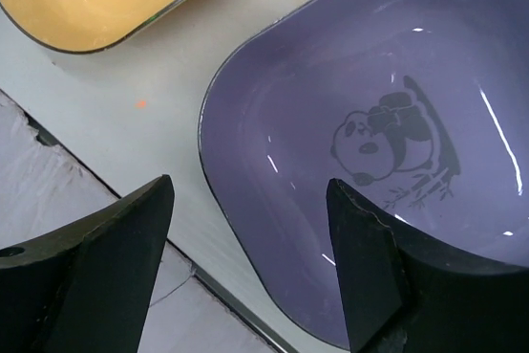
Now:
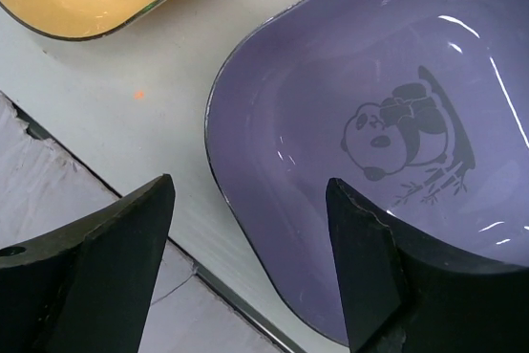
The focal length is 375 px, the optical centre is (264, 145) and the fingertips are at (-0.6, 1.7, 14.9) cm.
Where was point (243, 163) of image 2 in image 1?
[234, 167]
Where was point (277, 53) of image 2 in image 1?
[267, 63]
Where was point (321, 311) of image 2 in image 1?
[307, 311]
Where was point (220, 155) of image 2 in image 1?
[213, 160]
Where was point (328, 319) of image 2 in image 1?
[314, 318]
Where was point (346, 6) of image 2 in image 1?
[331, 19]
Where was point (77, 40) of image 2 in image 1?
[81, 53]
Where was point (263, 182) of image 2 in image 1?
[255, 186]
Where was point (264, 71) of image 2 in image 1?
[255, 80]
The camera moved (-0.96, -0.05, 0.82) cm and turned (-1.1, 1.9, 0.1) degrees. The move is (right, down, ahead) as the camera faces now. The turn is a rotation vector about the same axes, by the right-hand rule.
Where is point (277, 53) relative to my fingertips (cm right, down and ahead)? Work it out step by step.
Match in image 1: (267, 63)
Lens distortion: small
Without the rotation = (267, 63) rotated by (1.1, -1.9, -0.1) degrees = (254, 55)
Shift in x = 254 - 277 = -23 px
Pixels from centre = 254 - 264 = -10 px
Depth = (focal length * move right - pixels from centre * move ahead) / shift = (375 * (-0.96) - (-10) * 0.82) / (-23) = (-360 - (-8.2)) / (-23) = -351.8 / (-23) = 15.3 cm
Right of the camera = (x - centre x) * depth / focal length = (277 - 264) * 15.3 / 375 = 0.5 cm
Down from the camera = (y - centre y) * depth / focal length = (53 - 145) * 15.3 / 375 = -3.8 cm
Offset = (right, down, depth) - fingertips = (0.5, -3.8, 15.3) - (-0.6, 1.7, 14.9) = (1.1, -5.5, 0.4) cm
Would the fingertips close on that exact spot? no
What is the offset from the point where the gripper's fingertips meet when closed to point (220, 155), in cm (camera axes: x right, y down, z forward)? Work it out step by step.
Match in image 1: (213, 160)
Lens distortion: small
Without the rotation = (213, 160) rotated by (1.1, -1.9, -0.1) degrees = (200, 153)
Shift in x = 200 - 220 = -20 px
Pixels from centre = 200 - 264 = -64 px
Depth = (focal length * move right - pixels from centre * move ahead) / shift = (375 * (-0.96) - (-64) * 0.82) / (-20) = (-360 - (-52.48)) / (-20) = -307.52 / (-20) = 15.4 cm
Right of the camera = (x - centre x) * depth / focal length = (220 - 264) * 15.4 / 375 = -1.8 cm
Down from the camera = (y - centre y) * depth / focal length = (155 - 145) * 15.4 / 375 = 0.4 cm
Offset = (right, down, depth) - fingertips = (-1.8, 0.4, 15.4) - (-0.6, 1.7, 14.9) = (-1.2, -1.3, 0.5) cm
Would the fingertips close on that exact spot? maybe
